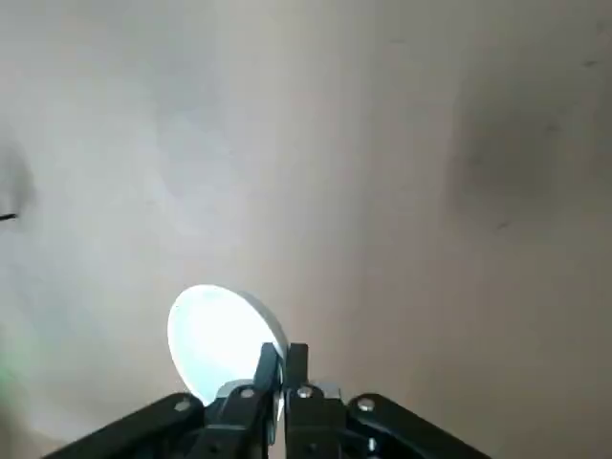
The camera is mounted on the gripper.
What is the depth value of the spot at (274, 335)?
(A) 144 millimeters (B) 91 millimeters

A

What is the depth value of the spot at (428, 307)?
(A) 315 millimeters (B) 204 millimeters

A

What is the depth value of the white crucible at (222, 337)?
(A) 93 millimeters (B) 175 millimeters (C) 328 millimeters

B

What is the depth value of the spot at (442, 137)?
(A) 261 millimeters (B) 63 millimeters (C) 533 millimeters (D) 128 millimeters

A

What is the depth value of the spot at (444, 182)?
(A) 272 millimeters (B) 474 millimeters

A

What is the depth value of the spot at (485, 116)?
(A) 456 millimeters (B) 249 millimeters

B

